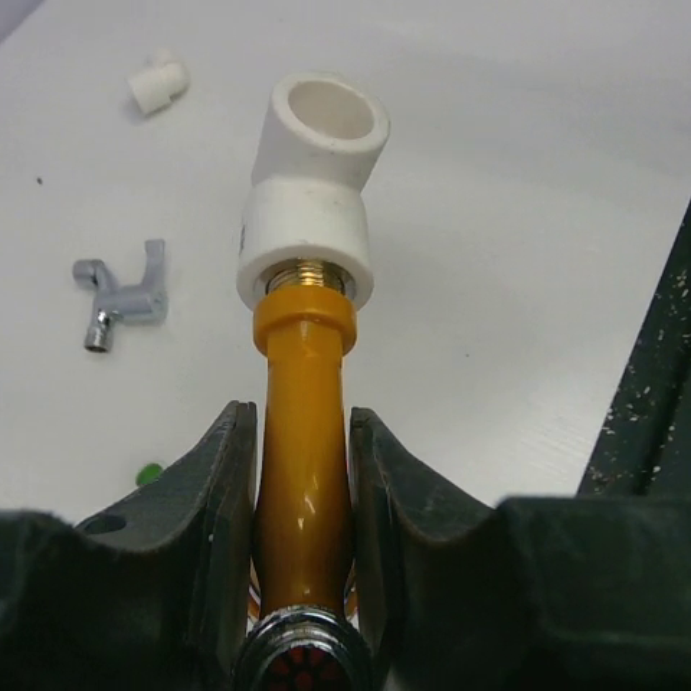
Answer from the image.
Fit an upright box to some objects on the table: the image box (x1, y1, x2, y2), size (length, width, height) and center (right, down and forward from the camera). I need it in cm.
1. gray faucet: [72, 239, 167, 353]; [7.8, 7.6, 2.6]; [-17.3, -3.5, 43.3] cm

